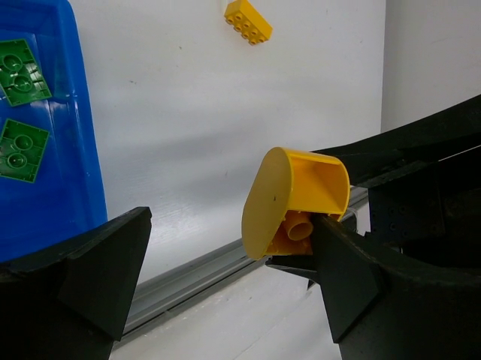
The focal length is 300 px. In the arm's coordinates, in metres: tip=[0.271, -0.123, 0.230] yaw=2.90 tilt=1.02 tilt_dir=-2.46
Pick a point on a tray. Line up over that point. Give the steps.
Tray: pixel (53, 187)
Where the gripper would land: (89, 177)
Offset right in the image ≈ -0.035 m
Offset up in the image ≈ -0.005 m
Image right, in the arm's axes = (cos(yaw), sin(yaw)) = (cos(2.90), sin(2.90)) = (-0.971, 0.239)
Image up, in the arm's axes = (-sin(yaw), cos(yaw)) = (-0.239, -0.971)
Move = offset right · image right + offset up · image up = -0.035 · (-0.971, 0.239) + (-0.005) · (-0.239, -0.971) = (0.035, -0.004) m
New position = tip + move = (0.271, -0.123) + (0.035, -0.004) = (0.306, -0.127) m
Distance to move = √(0.035² + (-0.004)²) = 0.035 m
Lined up to begin with (within 0.02 m)? 0.035 ≥ 0.02, so no
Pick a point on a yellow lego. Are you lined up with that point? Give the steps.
Yellow lego: pixel (248, 19)
Where the gripper would land: (89, 177)
Offset right in the image ≈ 0.195 m
Offset up in the image ≈ 0.198 m
Image right, in the arm's axes = (cos(yaw), sin(yaw)) = (cos(2.90), sin(2.90)) = (-0.971, 0.239)
Image up, in the arm's axes = (-sin(yaw), cos(yaw)) = (-0.239, -0.971)
Move = offset right · image right + offset up · image up = 0.195 · (-0.971, 0.239) + 0.198 · (-0.239, -0.971) = (-0.237, -0.146) m
New position = tip + move = (0.271, -0.123) + (-0.237, -0.146) = (0.034, -0.269) m
Distance to move = √((-0.237)² + (-0.146)²) = 0.278 m
Lined up (within 0.02 m)? 0.278 ≥ 0.02, so no
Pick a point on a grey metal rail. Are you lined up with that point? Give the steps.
Grey metal rail: pixel (195, 270)
Where the gripper would land: (89, 177)
Offset right in the image ≈ 0.136 m
Offset up in the image ≈ -0.146 m
Image right, in the arm's axes = (cos(yaw), sin(yaw)) = (cos(2.90), sin(2.90)) = (-0.971, 0.239)
Image up, in the arm's axes = (-sin(yaw), cos(yaw)) = (-0.239, -0.971)
Move = offset right · image right + offset up · image up = 0.136 · (-0.971, 0.239) + (-0.146) · (-0.239, -0.971) = (-0.097, 0.174) m
New position = tip + move = (0.271, -0.123) + (-0.097, 0.174) = (0.174, 0.051) m
Distance to move = √((-0.097)² + 0.174²) = 0.199 m
Lined up (within 0.02 m)? 0.199 ≥ 0.02, so no
